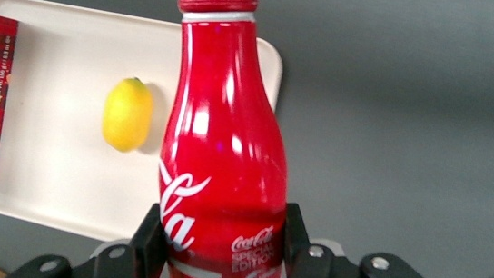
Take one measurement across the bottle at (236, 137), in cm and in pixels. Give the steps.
Actual size ≈ 4.1 cm
Edge pixels: (163, 137), (281, 137)
Size in pixels = 281 − 163 = 118 px
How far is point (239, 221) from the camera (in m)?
0.11
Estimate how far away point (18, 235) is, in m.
0.43
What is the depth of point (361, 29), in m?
0.39
